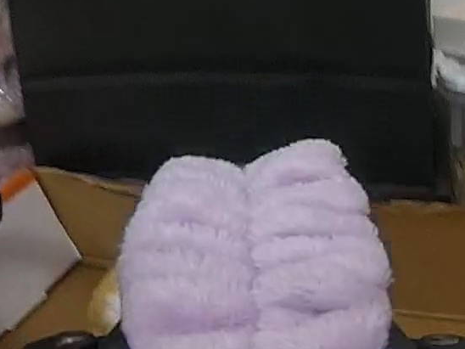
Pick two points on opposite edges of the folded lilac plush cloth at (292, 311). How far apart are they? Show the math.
Physical span ≈ 4.6 cm
Endpoints: (123, 328), (390, 302)
Span in pixels = √((390 - 123)² + (328 - 302)²) = 268 px
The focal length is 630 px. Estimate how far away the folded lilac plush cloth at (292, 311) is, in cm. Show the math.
Depth = focal length · physical span / span in pixels = 630 · 4.6 / 268 = 10.8 cm
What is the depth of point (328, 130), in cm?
33.3
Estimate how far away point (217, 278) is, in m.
0.103
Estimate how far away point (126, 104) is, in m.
0.367
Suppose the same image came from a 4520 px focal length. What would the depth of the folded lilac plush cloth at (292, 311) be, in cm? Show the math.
Depth = focal length · physical span / span in pixels = 4520 · 4.6 / 268 = 77.6 cm
